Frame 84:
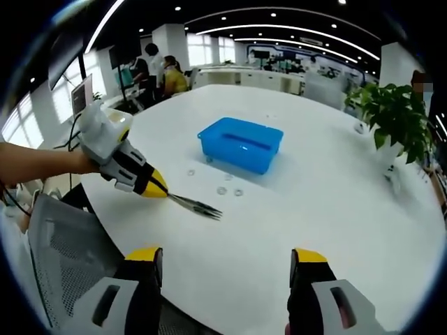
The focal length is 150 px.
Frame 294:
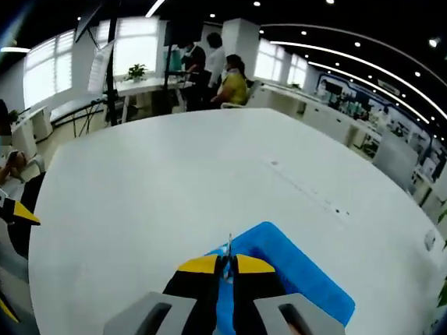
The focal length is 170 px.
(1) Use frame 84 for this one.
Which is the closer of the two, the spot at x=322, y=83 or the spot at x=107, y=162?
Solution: the spot at x=107, y=162
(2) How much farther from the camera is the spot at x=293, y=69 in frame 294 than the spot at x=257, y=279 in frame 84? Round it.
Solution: 4.38 metres
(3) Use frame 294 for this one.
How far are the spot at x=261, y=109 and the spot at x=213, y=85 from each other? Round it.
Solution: approximately 1.41 metres
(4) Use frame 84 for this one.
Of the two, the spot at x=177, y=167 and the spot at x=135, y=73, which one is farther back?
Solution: the spot at x=135, y=73
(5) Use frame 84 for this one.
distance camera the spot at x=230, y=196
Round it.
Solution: approximately 0.26 metres
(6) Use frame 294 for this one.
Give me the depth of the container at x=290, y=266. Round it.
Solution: approximately 0.17 metres
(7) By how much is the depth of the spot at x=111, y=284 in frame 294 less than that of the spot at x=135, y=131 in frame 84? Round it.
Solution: 0.37 metres
